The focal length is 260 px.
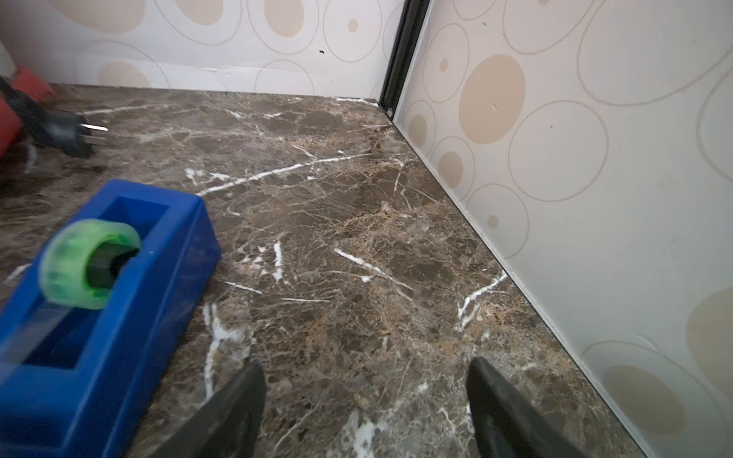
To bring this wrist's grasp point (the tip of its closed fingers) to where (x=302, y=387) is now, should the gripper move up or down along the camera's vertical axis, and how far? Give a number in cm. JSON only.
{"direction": "down", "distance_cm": 5.2}

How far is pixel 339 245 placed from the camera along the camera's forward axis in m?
0.258

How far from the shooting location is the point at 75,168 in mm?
243

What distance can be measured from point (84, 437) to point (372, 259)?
20.2cm

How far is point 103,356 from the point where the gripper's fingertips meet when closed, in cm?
12.1

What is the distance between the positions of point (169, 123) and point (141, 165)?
77mm

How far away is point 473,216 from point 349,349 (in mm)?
297

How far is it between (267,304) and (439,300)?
15.6cm

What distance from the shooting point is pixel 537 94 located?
29.9 cm

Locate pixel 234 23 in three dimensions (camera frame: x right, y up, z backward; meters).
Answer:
(-0.190, 0.277, -0.374)

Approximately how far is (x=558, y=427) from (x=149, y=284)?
0.295 m

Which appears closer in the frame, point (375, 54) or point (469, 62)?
point (469, 62)

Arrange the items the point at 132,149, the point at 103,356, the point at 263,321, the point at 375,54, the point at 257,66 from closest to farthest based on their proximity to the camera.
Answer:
the point at 103,356
the point at 263,321
the point at 132,149
the point at 257,66
the point at 375,54

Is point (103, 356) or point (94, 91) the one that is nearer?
point (103, 356)

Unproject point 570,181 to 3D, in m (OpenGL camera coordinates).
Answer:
(0.227, 0.047, -0.283)

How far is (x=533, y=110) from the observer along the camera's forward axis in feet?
1.005

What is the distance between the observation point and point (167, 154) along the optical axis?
0.921ft

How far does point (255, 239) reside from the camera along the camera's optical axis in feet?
0.785

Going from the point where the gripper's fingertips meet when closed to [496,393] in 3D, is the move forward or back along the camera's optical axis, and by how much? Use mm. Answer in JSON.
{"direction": "back", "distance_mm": 20}

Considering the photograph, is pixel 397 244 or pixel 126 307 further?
pixel 397 244

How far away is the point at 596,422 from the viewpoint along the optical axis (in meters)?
0.207

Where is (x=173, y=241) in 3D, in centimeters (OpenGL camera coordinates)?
(-11.3, -0.8, -15.1)

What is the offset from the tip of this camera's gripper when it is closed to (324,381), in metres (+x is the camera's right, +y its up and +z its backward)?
(-0.029, -0.051, -0.086)

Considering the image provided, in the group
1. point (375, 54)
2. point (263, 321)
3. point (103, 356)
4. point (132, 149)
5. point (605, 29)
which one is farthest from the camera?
point (375, 54)

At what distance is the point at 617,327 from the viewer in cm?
25.9

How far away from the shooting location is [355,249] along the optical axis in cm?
26.0

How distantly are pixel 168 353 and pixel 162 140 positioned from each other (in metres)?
0.238
